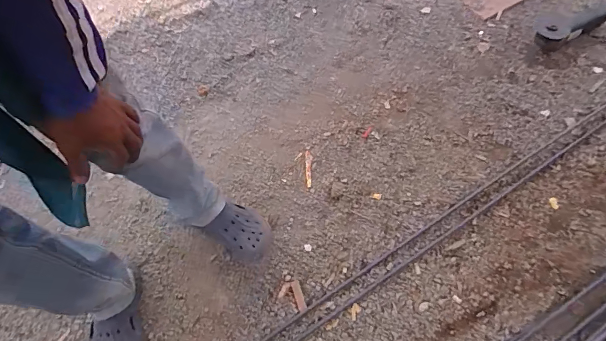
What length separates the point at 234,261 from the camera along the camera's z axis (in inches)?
37.74

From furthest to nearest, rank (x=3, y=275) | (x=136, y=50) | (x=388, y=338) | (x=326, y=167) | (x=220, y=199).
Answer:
1. (x=136, y=50)
2. (x=326, y=167)
3. (x=220, y=199)
4. (x=388, y=338)
5. (x=3, y=275)

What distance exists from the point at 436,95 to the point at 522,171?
325mm

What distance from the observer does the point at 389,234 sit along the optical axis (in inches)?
37.60

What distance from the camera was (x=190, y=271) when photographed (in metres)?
0.955

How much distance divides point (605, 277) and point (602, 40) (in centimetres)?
78.7

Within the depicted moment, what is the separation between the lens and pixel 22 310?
0.956 m

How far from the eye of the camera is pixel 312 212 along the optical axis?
1.009 metres

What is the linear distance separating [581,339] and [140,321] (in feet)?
3.141

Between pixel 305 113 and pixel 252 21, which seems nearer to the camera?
pixel 305 113

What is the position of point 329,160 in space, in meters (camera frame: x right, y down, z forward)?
(0.074, -0.029, 1.076)

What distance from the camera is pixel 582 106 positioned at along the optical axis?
3.595ft

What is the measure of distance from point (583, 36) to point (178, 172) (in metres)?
1.295

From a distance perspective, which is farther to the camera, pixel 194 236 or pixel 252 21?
pixel 252 21

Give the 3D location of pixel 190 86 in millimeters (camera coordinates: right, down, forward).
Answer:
(-360, -271, 1250)

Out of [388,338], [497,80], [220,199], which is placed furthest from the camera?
[497,80]

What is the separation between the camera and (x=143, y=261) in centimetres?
98.2

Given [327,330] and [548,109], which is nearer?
[327,330]

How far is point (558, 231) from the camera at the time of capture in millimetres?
929

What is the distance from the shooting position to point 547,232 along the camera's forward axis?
92.9 centimetres

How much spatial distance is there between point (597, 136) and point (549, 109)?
140 mm

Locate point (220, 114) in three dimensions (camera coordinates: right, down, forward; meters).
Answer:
(-0.251, -0.171, 1.189)

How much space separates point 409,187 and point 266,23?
0.784 m
